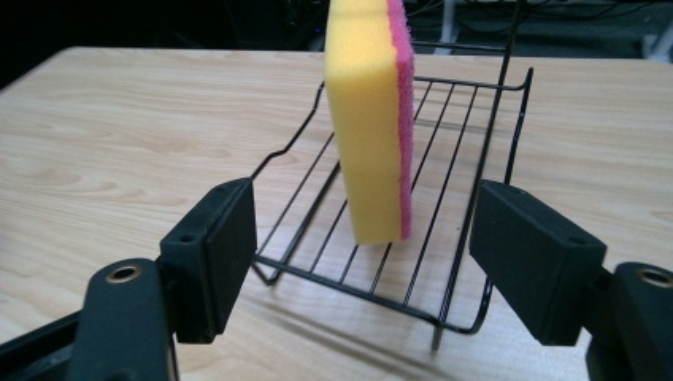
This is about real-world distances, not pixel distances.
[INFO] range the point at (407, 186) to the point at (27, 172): 16.3 inches
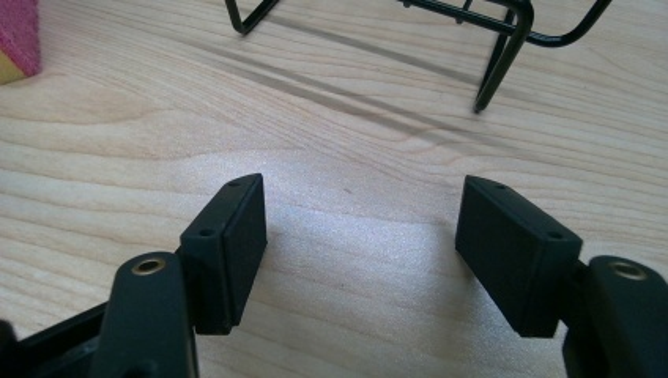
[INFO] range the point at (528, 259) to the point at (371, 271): 1.8 inches
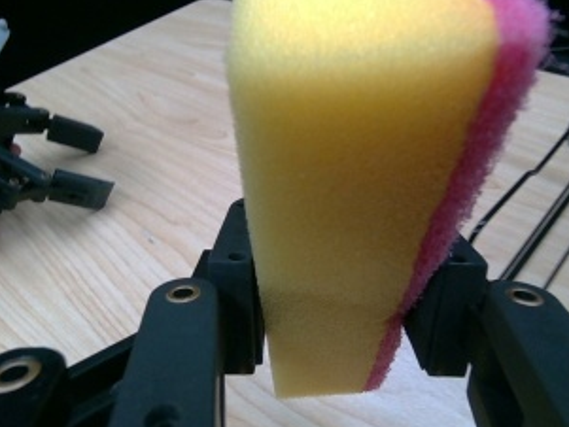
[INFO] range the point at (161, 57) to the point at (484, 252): 16.6 inches
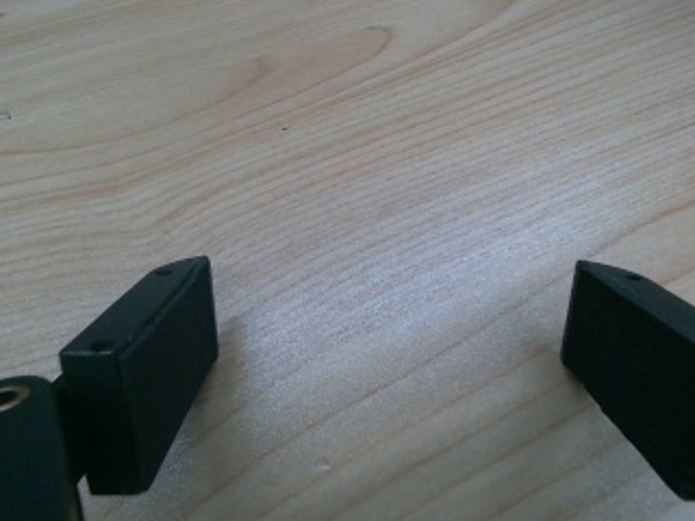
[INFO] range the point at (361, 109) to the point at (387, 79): 0.6 inches
